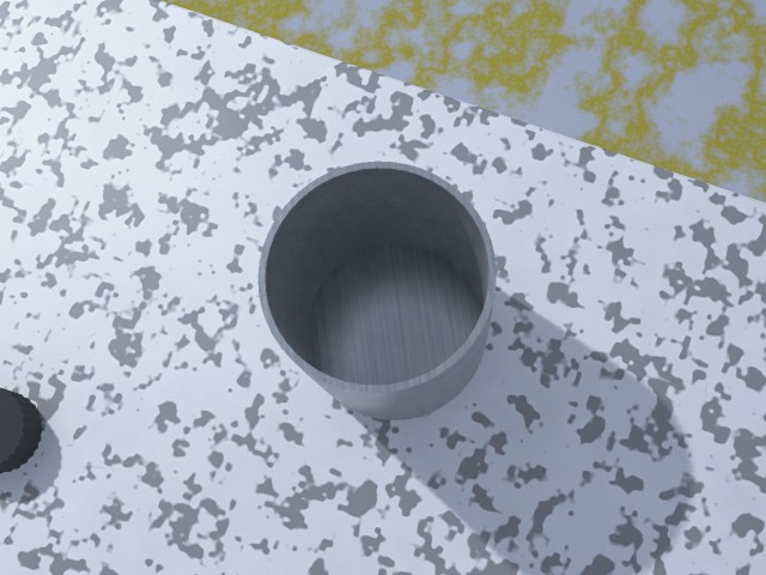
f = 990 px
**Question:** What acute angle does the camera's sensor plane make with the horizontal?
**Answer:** 15 degrees

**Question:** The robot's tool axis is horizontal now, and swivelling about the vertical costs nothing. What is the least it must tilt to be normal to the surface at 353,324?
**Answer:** 90 degrees

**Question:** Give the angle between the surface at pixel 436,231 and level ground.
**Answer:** 89 degrees

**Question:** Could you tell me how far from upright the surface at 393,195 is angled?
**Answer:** 1 degree

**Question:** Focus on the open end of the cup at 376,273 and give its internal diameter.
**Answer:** 8 cm

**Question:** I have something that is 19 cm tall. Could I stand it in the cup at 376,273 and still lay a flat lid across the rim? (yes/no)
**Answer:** No

